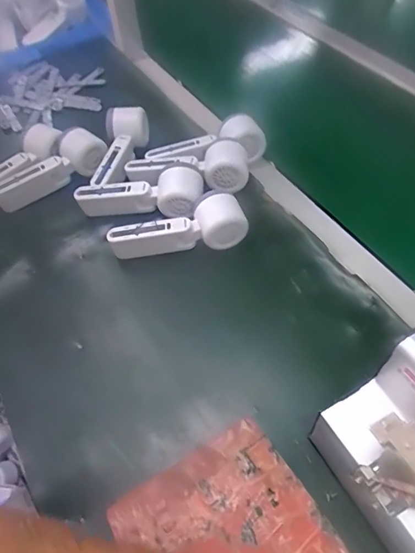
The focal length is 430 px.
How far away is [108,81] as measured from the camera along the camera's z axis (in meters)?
0.733

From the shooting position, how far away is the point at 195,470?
0.356 metres

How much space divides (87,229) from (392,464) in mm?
432

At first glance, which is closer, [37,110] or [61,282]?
[61,282]

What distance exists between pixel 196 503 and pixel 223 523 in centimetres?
2.6

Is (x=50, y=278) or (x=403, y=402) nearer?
(x=403, y=402)

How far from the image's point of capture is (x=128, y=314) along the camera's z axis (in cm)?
50.2

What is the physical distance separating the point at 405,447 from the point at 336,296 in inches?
8.29

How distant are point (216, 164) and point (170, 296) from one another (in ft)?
0.576

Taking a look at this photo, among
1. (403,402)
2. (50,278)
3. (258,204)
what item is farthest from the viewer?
(258,204)

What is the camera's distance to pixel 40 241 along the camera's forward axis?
0.572 m

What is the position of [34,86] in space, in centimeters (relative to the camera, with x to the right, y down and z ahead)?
(-27.5, -30.3, 67.9)

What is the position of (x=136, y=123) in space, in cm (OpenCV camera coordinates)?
(-9.8, -21.2, 59.0)

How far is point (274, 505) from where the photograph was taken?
0.336 metres

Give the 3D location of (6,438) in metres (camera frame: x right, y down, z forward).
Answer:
(-0.455, 0.367, 0.967)

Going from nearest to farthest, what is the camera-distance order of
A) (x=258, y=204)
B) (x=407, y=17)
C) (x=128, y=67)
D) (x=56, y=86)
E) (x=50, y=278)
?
1. (x=50, y=278)
2. (x=258, y=204)
3. (x=56, y=86)
4. (x=128, y=67)
5. (x=407, y=17)

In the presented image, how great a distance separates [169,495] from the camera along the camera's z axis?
1.133 feet

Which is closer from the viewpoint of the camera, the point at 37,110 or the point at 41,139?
the point at 41,139

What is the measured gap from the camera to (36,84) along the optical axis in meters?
0.678

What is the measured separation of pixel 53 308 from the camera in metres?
0.490

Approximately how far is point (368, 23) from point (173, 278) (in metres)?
1.100

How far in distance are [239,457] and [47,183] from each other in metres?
0.428

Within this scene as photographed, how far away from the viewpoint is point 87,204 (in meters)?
0.546
